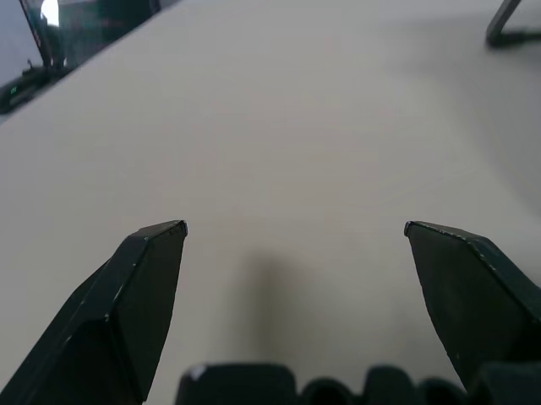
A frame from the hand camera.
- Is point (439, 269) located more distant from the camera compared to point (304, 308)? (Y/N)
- N
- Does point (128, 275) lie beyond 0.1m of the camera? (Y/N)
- N
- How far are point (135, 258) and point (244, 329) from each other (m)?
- Measured point to point, point (135, 258) and point (244, 329) are 0.051m apart.
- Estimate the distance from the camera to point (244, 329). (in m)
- As far as I can tell, point (244, 329) is 0.106m from the camera.
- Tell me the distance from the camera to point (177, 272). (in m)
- Point (177, 272) sits 0.092m from the camera.
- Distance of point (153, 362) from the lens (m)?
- From the viewpoint of this photo, point (153, 362) is 0.073m away.
